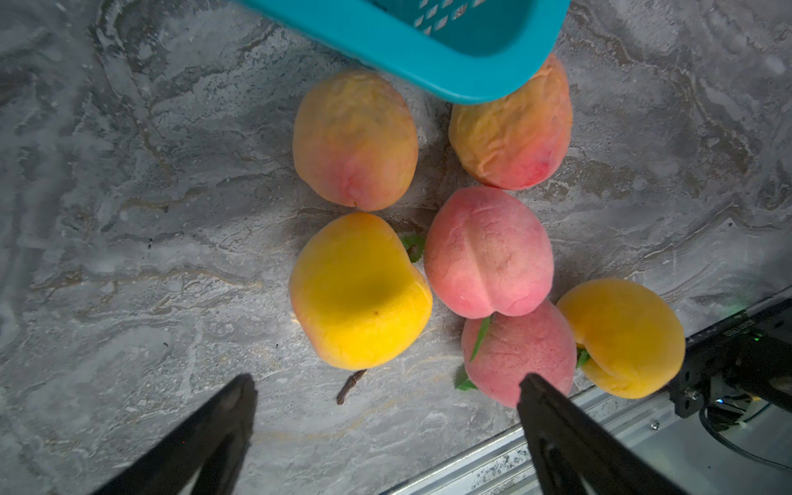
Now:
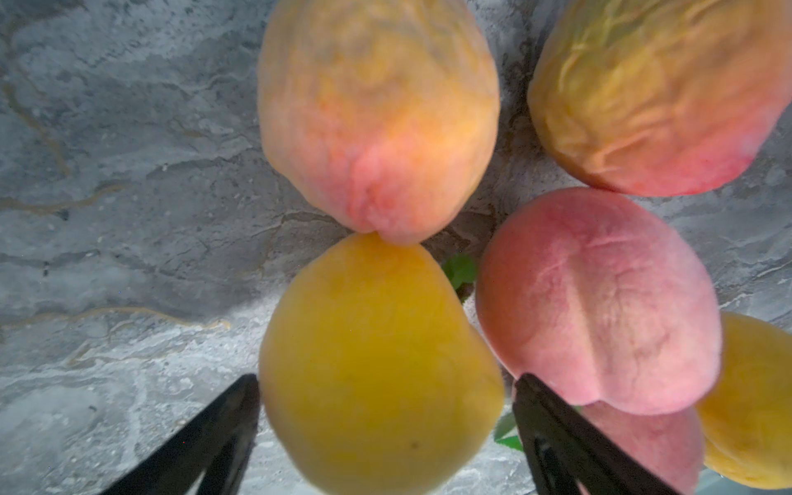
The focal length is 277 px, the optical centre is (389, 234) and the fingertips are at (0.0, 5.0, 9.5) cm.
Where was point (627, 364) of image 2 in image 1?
[494, 275]
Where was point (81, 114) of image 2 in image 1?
[183, 148]
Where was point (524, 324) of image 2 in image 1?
[444, 263]
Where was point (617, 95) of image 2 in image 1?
[481, 133]
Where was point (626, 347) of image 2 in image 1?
[492, 266]
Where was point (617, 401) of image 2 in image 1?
[497, 304]
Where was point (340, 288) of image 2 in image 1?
[336, 236]
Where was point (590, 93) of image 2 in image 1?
[470, 132]
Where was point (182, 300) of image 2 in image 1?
[231, 266]
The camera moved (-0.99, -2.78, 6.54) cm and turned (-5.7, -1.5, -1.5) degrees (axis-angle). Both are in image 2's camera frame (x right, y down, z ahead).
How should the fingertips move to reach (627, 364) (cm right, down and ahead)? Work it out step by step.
Same point in image 1: (494, 275)
Lens distortion: small
Corrected for the turn = (494, 275) rotated by (5.7, 1.5, 1.5) degrees = (501, 250)
Parallax in x = 501 - 627 = -126 px
Pixels from centre = 501 - 389 = 112 px
Depth = (focal length * move right - pixels from centre * move ahead) / parallax = (277 * (-0.99) - 112 * 6.54) / (-126) = (-274.23 - 732.48) / (-126) = -1006.71 / (-126) = 8.0 cm
Right of the camera ≈ 6.9 cm
Down from the camera ≈ 3.5 cm
Offset = (right, down, depth) - fingertips = (6.9, 3.5, 8.0) - (0.0, 5.0, 9.5) = (6.9, -1.5, -1.5) cm
Would the fingertips close on that exact spot? no
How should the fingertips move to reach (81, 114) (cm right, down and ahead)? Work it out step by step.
Same point in image 1: (183, 148)
Lens distortion: small
Corrected for the turn = (183, 148) rotated by (5.7, 1.5, 1.5) degrees = (189, 113)
Parallax in x = 189 - 81 = 108 px
Pixels from centre = 189 - 389 = -200 px
Depth = (focal length * move right - pixels from centre * move ahead) / parallax = (277 * (-0.99) - (-200) * 6.54) / 108 = (-274.23 - (-1308)) / 108 = 1033.77 / 108 = 9.6 cm
Right of the camera ≈ -10.8 cm
Down from the camera ≈ -3.9 cm
Offset = (right, down, depth) - fingertips = (-10.8, -3.9, 9.6) - (0.0, 5.0, 9.5) = (-10.8, -8.9, 0.1) cm
Would the fingertips close on that exact spot? no
